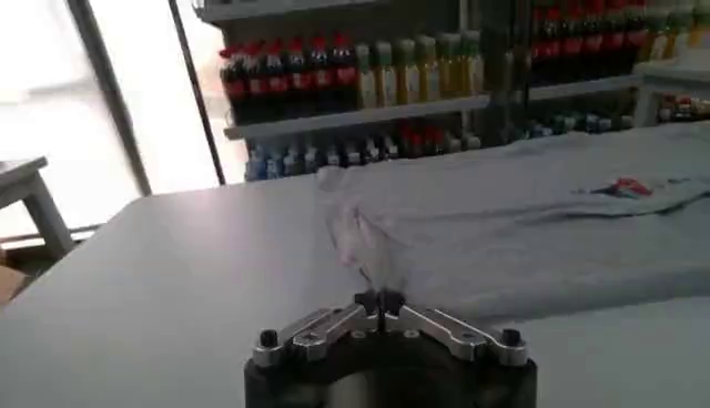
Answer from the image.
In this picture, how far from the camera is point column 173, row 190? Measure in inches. Point column 173, row 190 sits about 77.1 inches away.
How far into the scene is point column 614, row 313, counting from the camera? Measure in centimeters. Around 22.3 centimeters.
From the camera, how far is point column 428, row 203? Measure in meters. It's about 0.386 meters away.
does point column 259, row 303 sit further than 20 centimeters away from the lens Yep
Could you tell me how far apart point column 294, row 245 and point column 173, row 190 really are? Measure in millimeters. I get 1867 millimeters.
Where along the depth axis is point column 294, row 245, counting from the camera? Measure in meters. That's 0.340 meters.
